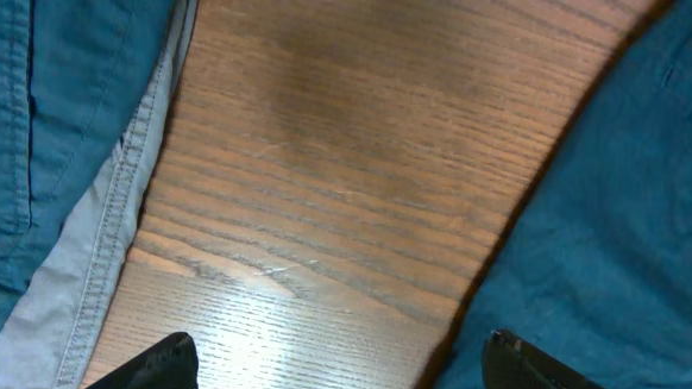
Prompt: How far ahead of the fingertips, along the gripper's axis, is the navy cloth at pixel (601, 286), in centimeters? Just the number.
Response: 13.2

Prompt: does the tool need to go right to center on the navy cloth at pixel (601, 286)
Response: Yep.

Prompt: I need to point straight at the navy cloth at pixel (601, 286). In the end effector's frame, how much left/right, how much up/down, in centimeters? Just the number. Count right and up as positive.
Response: [16.9, -7.8]

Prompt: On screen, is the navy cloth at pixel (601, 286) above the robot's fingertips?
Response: Yep.

